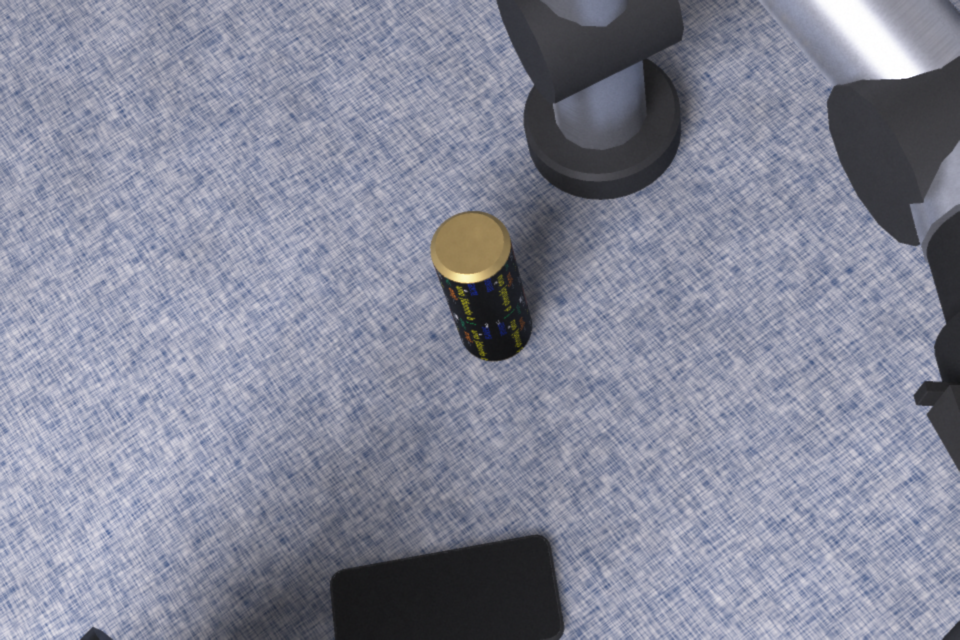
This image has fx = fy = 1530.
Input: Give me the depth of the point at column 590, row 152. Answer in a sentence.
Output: The distance from the camera to the point at column 590, row 152 is 112 centimeters.
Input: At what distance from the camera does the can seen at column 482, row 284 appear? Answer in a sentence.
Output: The can seen at column 482, row 284 has a depth from the camera of 99 centimeters.
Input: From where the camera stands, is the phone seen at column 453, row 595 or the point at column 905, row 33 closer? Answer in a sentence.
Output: Of the phone seen at column 453, row 595 and the point at column 905, row 33, the shallower in depth is the point at column 905, row 33.
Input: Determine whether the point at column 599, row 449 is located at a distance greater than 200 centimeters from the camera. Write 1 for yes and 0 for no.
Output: 0
